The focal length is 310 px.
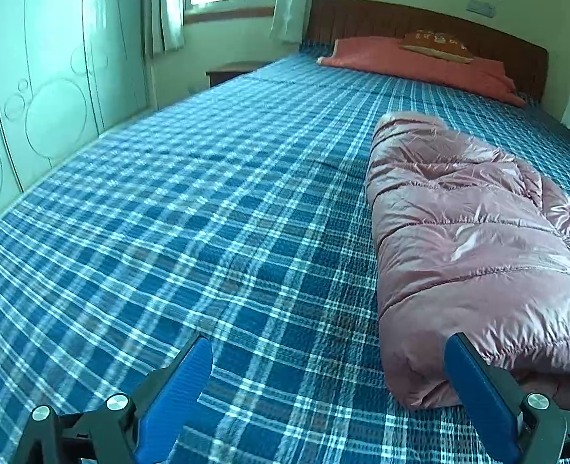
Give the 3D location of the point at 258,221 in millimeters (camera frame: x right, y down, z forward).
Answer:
(-28, -11, 325)

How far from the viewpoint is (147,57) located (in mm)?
1968

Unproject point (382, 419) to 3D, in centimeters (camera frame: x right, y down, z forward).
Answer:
(5.9, 11.9, 16.2)

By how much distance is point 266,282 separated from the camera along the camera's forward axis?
0.855 feet

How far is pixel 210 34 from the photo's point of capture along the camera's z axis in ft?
5.81

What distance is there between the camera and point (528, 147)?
0.59 metres

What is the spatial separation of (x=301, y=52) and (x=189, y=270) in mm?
1461

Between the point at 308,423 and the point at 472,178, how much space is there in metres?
0.27

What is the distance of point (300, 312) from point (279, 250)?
0.240 feet

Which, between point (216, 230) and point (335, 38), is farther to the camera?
point (335, 38)

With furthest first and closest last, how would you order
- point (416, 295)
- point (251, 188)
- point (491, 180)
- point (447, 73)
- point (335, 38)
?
point (335, 38)
point (447, 73)
point (251, 188)
point (491, 180)
point (416, 295)

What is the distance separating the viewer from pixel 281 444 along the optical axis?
0.498 ft

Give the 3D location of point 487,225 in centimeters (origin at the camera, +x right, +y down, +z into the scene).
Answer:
(15.5, -0.8, 20.1)

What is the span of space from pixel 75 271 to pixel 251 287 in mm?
192

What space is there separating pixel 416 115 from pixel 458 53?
1.12 meters

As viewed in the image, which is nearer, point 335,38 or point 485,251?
point 485,251

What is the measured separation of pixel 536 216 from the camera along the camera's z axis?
0.705 ft

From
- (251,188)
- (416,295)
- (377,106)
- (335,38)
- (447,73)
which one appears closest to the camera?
(416,295)

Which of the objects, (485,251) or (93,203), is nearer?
(485,251)

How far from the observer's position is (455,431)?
14.6 centimetres

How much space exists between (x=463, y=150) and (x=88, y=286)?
1.346 ft

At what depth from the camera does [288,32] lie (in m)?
1.44

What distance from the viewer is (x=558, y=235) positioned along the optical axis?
203mm
